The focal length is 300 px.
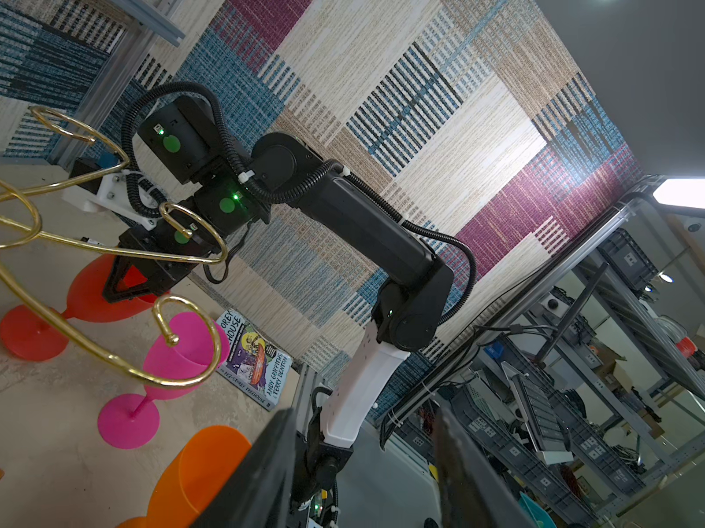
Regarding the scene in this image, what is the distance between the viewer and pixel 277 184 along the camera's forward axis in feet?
0.99

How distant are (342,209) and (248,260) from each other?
501mm

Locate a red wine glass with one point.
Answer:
(94, 292)

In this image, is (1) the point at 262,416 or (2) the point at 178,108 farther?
(1) the point at 262,416

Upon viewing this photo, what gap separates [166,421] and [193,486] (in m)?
0.17

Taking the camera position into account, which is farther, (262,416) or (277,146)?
(262,416)

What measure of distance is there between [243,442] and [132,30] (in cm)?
76.5

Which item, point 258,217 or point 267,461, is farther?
point 258,217

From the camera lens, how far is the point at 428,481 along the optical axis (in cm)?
86.4

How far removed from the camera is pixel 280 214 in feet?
2.38

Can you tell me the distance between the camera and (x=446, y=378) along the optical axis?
807 mm

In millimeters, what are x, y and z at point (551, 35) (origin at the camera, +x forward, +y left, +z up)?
(594, -419, 450)

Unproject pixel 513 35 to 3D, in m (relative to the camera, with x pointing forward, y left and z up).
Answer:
(0.596, -0.340, 0.450)

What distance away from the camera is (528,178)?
0.69 meters

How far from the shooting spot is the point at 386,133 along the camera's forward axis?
0.66m

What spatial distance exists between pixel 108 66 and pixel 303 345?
2.410ft

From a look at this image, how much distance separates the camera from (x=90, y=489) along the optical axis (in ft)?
1.17

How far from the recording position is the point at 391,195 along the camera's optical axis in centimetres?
70.2
